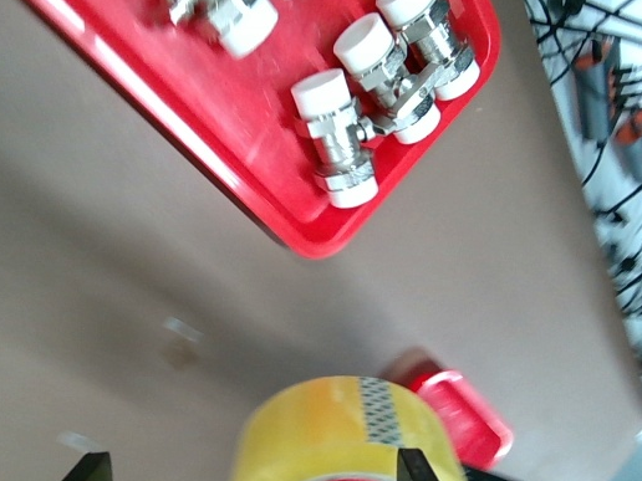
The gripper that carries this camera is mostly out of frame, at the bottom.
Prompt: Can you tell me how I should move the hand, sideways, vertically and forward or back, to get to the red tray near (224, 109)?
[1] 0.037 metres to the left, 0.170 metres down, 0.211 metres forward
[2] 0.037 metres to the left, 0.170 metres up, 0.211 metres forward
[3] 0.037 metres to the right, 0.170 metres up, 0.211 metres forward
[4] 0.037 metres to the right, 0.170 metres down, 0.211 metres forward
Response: [2] 0.037 metres to the left, 0.170 metres up, 0.211 metres forward

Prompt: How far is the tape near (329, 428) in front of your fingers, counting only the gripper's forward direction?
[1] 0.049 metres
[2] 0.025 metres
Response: [1] 0.049 metres

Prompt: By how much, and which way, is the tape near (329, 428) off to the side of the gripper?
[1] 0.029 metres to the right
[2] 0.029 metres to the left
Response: [1] 0.029 metres to the right

